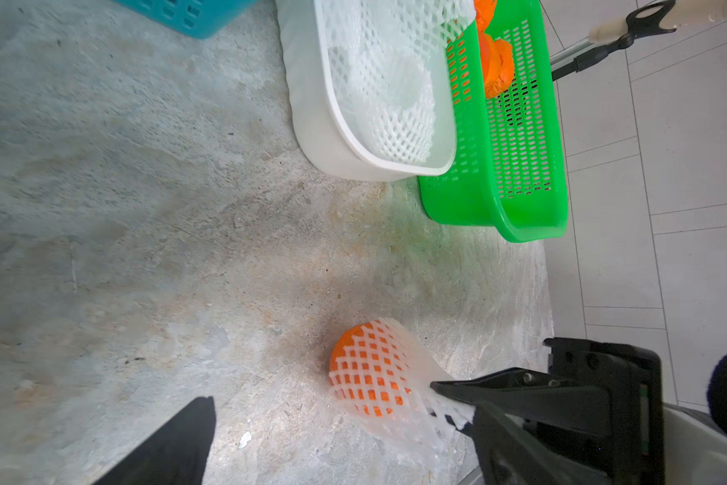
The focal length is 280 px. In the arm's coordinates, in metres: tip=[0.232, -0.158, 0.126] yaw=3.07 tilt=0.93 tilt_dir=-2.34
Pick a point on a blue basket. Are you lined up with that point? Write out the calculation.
Blue basket: at (193, 8)
Where the gripper would land if lowered straight down: (231, 359)
Gap right in the picture ≈ -0.048 m
Gap up in the picture ≈ 0.181 m
Picture right, in the arm's axes = (cos(yaw), sin(yaw)) = (cos(3.07), sin(3.07)) = (-0.997, 0.072)
Picture up, in the arm's axes = (-sin(yaw), cos(yaw)) = (-0.072, -0.997)
Move = gap right × picture right + gap up × picture up = -0.048 × (-0.997, 0.072) + 0.181 × (-0.072, -0.997) = (0.035, -0.184) m
Target = tip + move = (0.232, -0.158) + (0.035, -0.184) = (0.267, -0.342) m
Distance to move = √(0.035² + (-0.184)²) = 0.187 m
Lined up (within 0.02 m)? 0.187 ≥ 0.02, so no
